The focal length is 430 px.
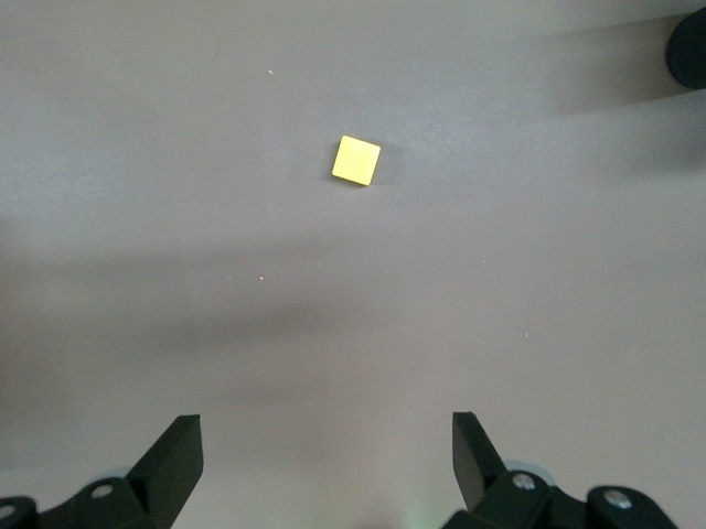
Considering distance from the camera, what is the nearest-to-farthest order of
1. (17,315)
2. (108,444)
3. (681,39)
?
(681,39), (17,315), (108,444)

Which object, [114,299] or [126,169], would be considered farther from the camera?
[114,299]

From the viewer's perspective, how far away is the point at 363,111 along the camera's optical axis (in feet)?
1.84

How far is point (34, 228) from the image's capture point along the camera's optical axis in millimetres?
593

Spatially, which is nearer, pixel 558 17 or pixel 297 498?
pixel 558 17

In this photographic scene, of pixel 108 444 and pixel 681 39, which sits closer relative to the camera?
pixel 681 39

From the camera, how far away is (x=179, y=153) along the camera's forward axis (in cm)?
57.3

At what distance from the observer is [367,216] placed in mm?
589

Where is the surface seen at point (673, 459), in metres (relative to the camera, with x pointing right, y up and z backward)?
(0.495, -0.301, -0.660)

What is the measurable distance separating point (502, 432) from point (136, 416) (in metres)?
0.56

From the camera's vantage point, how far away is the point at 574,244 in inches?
23.40

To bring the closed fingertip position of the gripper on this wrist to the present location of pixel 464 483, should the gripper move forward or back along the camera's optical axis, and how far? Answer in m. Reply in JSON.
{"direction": "back", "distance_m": 0.034}

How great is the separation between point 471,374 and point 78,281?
23.14 inches

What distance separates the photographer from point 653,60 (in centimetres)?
54.6

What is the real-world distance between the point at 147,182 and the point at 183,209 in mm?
61

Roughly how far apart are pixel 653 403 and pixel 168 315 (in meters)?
0.74

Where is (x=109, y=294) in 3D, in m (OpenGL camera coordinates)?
(-0.355, -0.041, -0.613)

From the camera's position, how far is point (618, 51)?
54.4 centimetres

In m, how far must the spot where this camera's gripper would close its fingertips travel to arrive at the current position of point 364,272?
0.44

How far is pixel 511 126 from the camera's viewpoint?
22.19 inches

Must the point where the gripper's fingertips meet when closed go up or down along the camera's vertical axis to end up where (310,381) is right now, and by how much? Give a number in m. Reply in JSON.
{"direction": "down", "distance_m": 0.113}

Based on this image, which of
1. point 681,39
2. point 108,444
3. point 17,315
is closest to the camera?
point 681,39

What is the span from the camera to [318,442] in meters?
0.66

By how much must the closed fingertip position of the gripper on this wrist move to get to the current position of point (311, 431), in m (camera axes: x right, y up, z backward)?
(-0.057, -0.194, -0.490)

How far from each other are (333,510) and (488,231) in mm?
501

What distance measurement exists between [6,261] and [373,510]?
0.67 m

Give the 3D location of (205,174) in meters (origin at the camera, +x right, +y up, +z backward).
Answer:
(-0.204, 0.125, -0.578)
